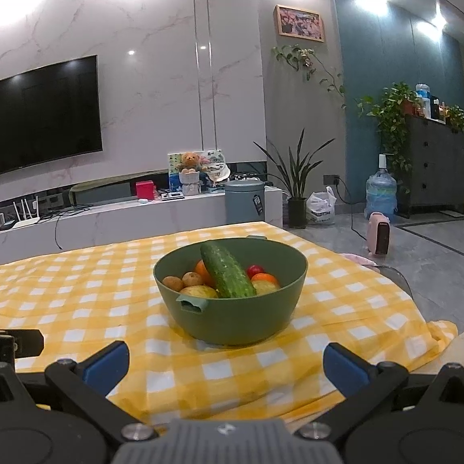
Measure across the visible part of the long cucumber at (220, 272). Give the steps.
Physical size: about 3.9 cm
Edges: (210, 278), (239, 264)
Size in the image = sqrt((239 - 210)^2 + (278 - 264)^2) = 32 px
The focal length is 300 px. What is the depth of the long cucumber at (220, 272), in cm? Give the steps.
Depth = focal length * physical size / size in the image = 300 * 3.9 / 32 = 36.6 cm
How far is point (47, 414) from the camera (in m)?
0.06
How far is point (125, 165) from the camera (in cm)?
197.0
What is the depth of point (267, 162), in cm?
224.9
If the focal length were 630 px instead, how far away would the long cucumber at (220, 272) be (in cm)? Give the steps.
Depth = focal length * physical size / size in the image = 630 * 3.9 / 32 = 76.8 cm
